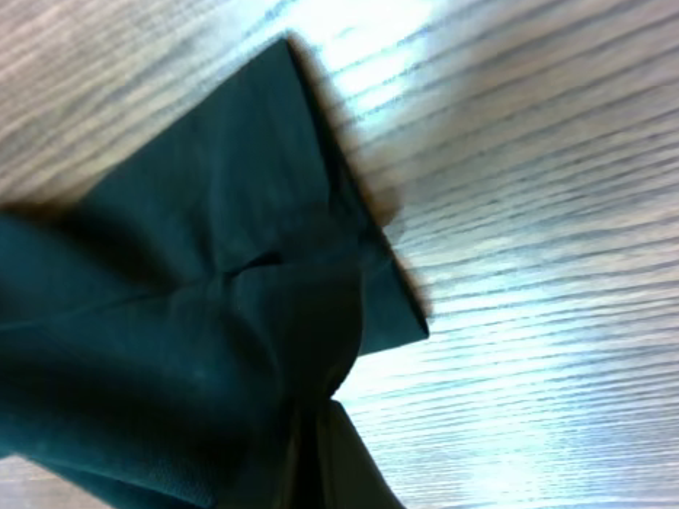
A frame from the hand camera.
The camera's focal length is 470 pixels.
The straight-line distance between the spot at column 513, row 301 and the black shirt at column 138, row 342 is 18.6 cm.
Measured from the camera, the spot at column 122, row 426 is 24.8 cm away.
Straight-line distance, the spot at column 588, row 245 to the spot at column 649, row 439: 11.2 cm.
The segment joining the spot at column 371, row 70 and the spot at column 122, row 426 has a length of 22.0 cm.
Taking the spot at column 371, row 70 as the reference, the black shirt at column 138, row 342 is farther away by 6.2 cm.
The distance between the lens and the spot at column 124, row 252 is 22.7 cm.
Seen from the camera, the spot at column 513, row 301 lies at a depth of 21.4 cm.
